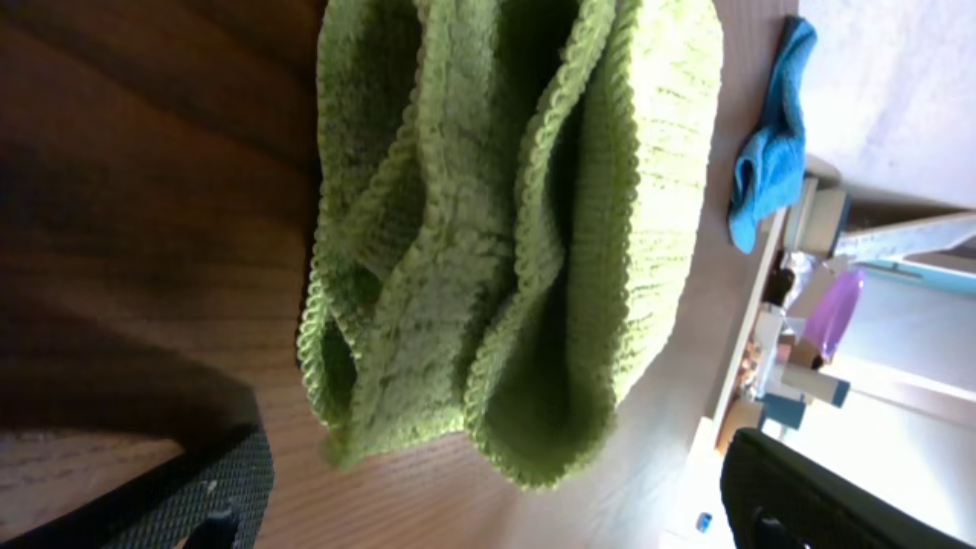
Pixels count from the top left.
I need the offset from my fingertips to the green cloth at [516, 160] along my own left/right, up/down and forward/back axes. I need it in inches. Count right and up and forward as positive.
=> (+0.2, +2.1, +0.2)
